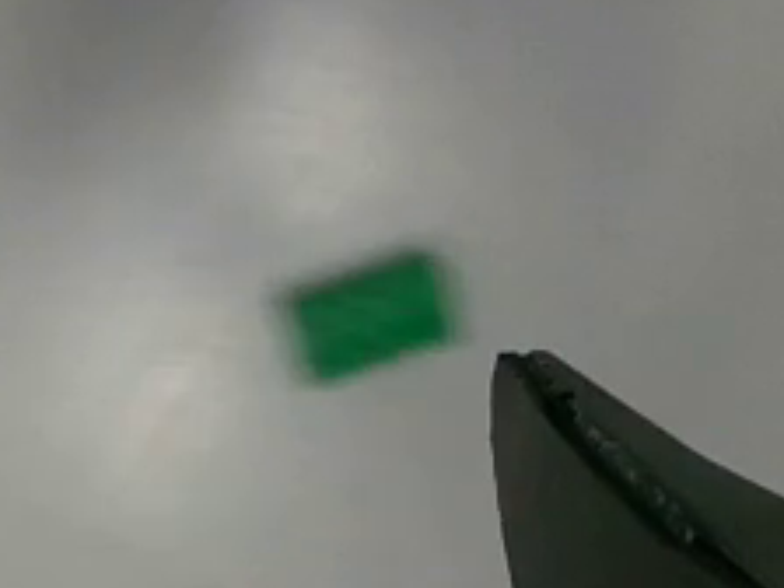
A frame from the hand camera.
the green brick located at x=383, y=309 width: 2.0 cm.
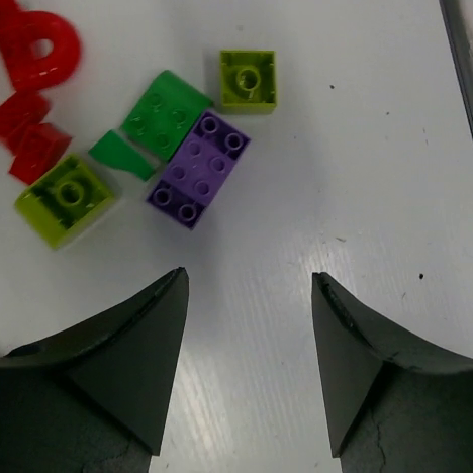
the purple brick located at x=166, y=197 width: 1.4 cm.
